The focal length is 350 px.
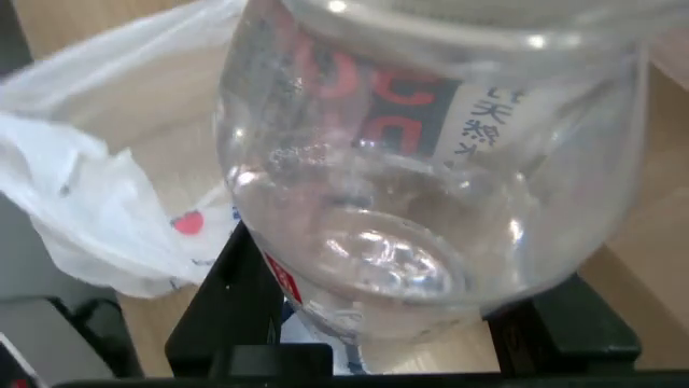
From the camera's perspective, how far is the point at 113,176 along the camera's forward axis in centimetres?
29.3

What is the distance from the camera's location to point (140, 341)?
324 millimetres

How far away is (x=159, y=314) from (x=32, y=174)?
0.156 m

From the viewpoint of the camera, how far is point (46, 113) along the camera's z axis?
0.977 feet

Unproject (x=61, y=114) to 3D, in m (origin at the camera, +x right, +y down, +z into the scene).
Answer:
(-0.248, -0.069, 0.307)

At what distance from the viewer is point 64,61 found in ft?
0.960

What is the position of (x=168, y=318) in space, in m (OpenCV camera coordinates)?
(-0.164, 0.118, 0.328)

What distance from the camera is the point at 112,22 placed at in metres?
0.410

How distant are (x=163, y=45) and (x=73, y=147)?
118mm

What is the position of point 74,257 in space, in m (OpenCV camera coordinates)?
(-0.224, 0.054, 0.291)

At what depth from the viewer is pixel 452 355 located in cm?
31.8

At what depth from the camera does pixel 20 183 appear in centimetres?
26.1

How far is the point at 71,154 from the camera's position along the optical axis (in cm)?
28.4

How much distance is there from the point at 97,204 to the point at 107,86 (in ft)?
0.390

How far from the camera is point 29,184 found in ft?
0.862

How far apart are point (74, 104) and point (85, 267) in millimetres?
145

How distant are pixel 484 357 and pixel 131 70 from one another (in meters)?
0.414
